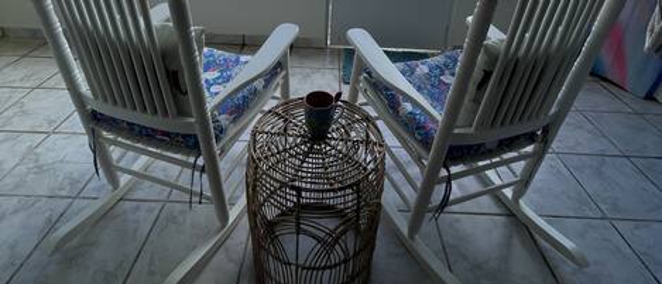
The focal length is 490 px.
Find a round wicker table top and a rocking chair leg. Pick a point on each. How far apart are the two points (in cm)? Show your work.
Round wicker table top: at (316, 157), depth ≈ 132.1 cm
Rocking chair leg: at (539, 226), depth ≈ 158.5 cm
Difference in the image plane ≈ 75.4 cm
Depth difference = 158.5 - 132.1 = 26.4 cm
Total distance = √(difference in the image plane² + depth difference²) = √(75.4² + 26.4²) = 79.9 cm
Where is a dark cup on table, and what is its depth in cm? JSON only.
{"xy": [321, 113], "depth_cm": 121.0}
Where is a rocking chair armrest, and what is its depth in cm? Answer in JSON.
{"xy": [387, 69], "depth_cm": 135.5}
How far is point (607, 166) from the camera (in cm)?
197.2
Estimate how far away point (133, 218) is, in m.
1.622
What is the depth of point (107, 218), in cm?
161.6
